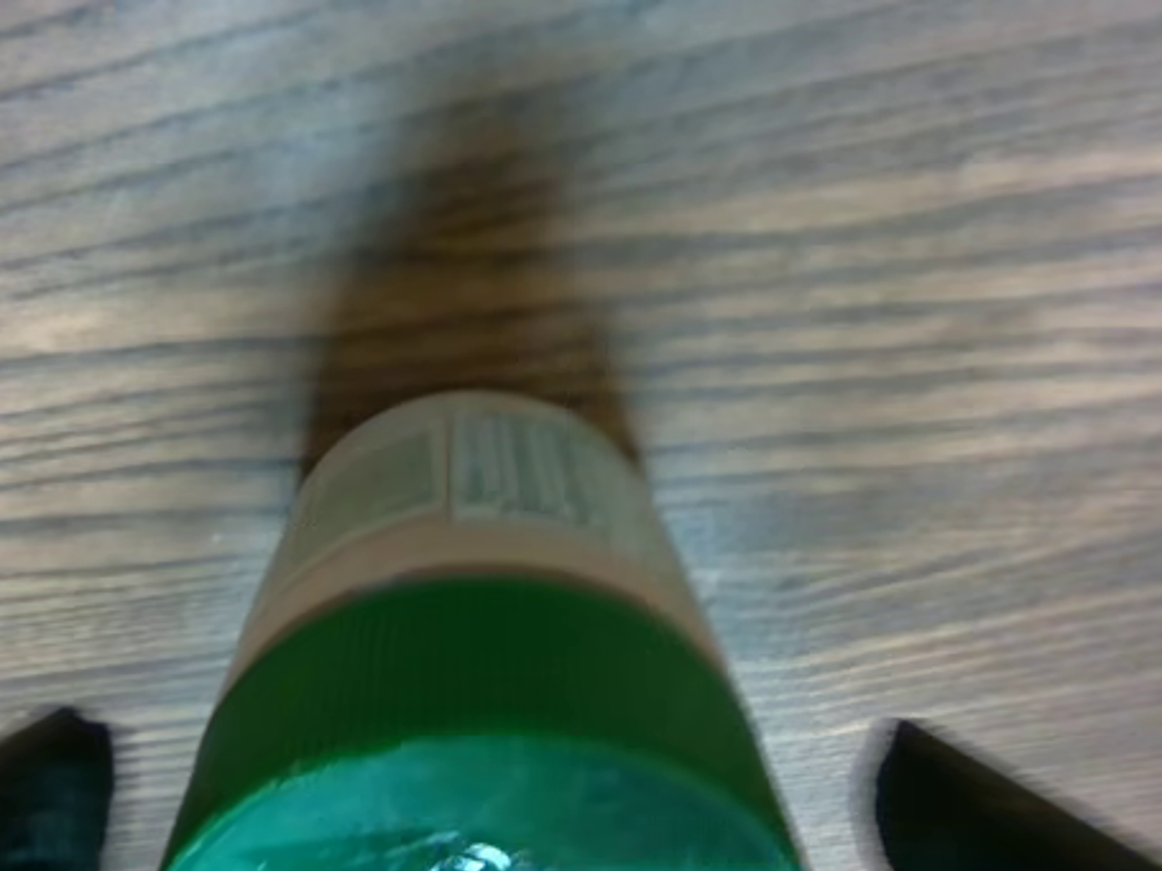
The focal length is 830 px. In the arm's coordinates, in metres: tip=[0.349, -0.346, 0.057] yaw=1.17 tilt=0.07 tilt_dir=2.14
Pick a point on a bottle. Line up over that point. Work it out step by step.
Bottle: at (478, 757)
Spot straight below the gripper: (467, 513)
Gap right in the picture ≈ 0.000 m
Gap up in the picture ≈ 0.017 m (measured parallel to the ground, though from here the point appears below the landing spot)
Picture right, in the arm's axes = (cos(yaw), sin(yaw)) = (cos(1.17), sin(1.17)) = (0.390, 0.921)
Picture up, in the arm's axes = (-sin(yaw), cos(yaw)) = (-0.921, 0.390)
Move = gap right × picture right + gap up × picture up = 0.000 × (0.390, 0.921) + 0.017 × (-0.921, 0.390) = (-0.016, 0.007) m
Target = tip + move = (0.349, -0.346) + (-0.016, 0.007) = (0.333, -0.339) m
Distance to move = √((-0.016)² + 0.007²) = 0.017 m
Lined up to begin with (within 0.02 m)? 0.017 < 0.02, so yes
